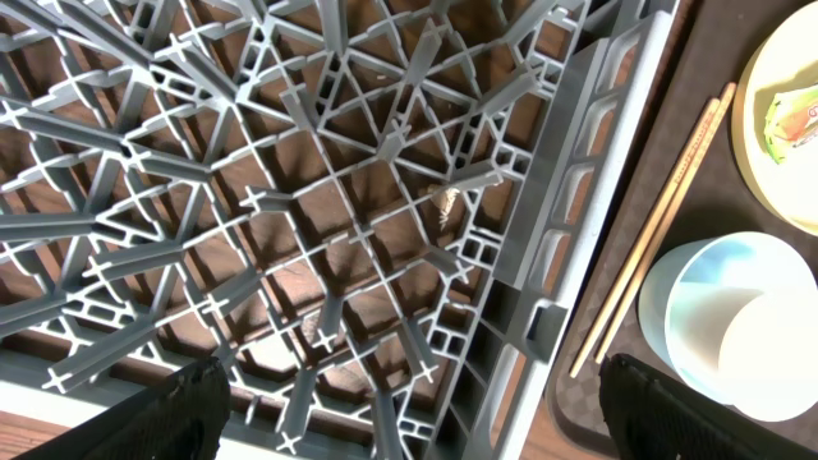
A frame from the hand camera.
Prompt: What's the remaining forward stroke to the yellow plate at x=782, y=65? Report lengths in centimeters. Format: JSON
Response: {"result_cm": 26.9}

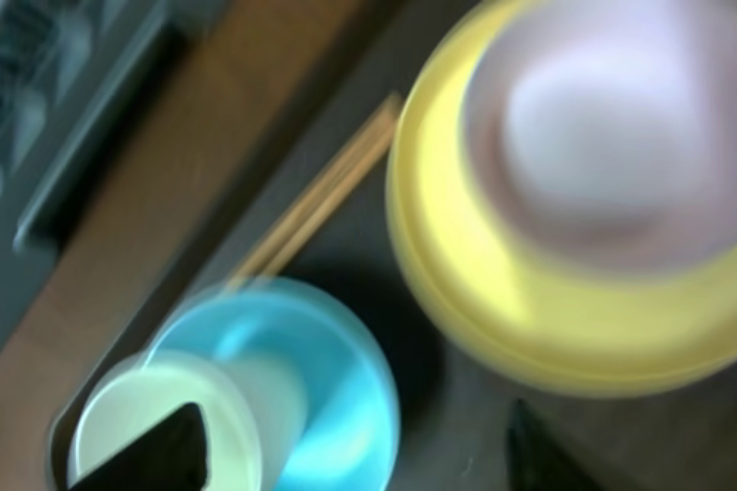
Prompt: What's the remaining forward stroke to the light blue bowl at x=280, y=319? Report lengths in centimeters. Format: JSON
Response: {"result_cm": 13.7}

